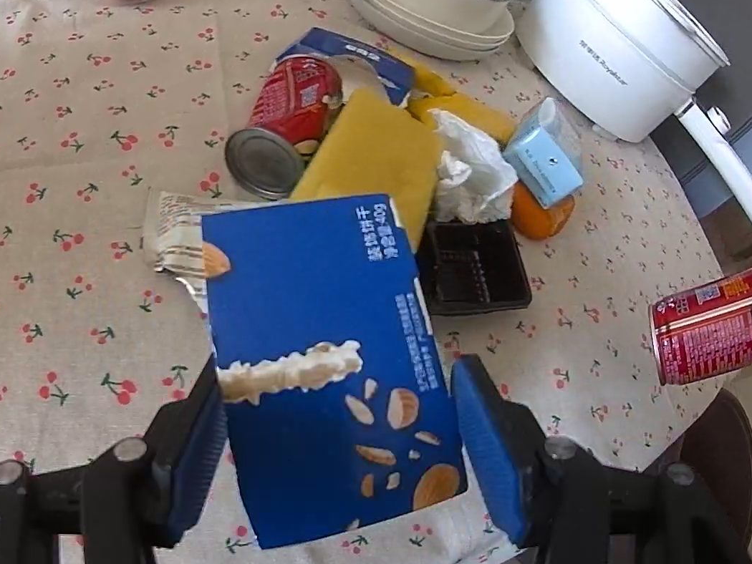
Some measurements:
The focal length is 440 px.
Prompt: Range to the red drink can located at 706,333, in centimeters? Return JSON.
Response: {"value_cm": 16.5}

Prompt: Which is farther away in this picture, the blue biscuit box located at 340,408 or the black tray located at 471,269? Return JSON.
Response: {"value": "black tray"}

Prompt: how wide the blue biscuit box located at 340,408 is, in centimeters? Return JSON.
Response: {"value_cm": 5.6}

Prompt: Now find how far the blue biscuit box located at 340,408 is from the red drink can located at 706,333. (in centimeters) Return JSON.
Response: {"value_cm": 19.5}

